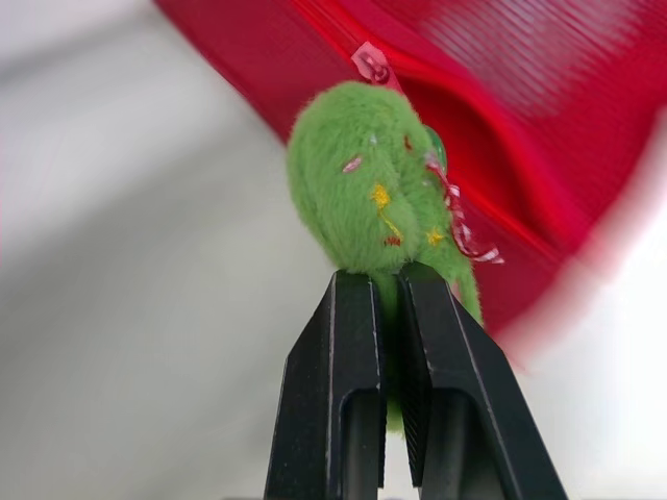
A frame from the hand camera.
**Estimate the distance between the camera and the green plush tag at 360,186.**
8.1 cm

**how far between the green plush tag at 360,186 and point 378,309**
2.5 cm

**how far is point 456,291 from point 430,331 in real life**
3.3 cm

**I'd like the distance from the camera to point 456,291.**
9.5 cm

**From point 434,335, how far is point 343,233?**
2.8 cm

